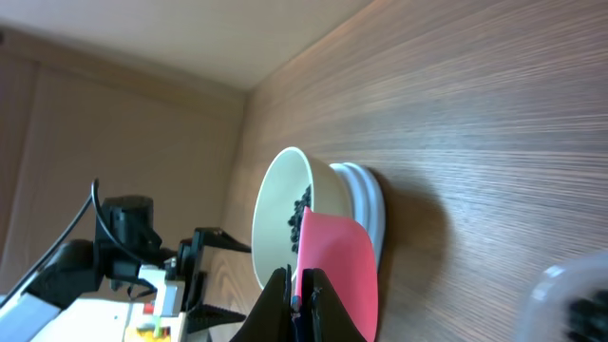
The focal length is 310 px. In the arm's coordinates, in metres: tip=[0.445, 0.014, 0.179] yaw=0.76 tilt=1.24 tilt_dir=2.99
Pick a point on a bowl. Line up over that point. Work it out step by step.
Bowl: pixel (296, 171)
Where the gripper would land: (584, 297)
Error right in the picture ~ -0.242 m
Error up in the picture ~ 0.159 m
Picture right, in the arm's axes = (cos(yaw), sin(yaw)) = (cos(0.76), sin(0.76)) = (0.725, 0.689)
Picture up, in the arm's axes = (-sin(yaw), cos(yaw)) = (-0.689, 0.725)
Move = error right * picture right + error up * picture up = -0.242 * (0.725, 0.689) + 0.159 * (-0.689, 0.725) = (-0.285, -0.051) m
Goal = tip + move = (0.445, 0.014) + (-0.285, -0.051) = (0.160, -0.037) m
Distance to move = sqrt((-0.285)**2 + (-0.051)**2) = 0.290 m
Lined up to begin with (within 0.02 m)? 0.290 >= 0.02, so no
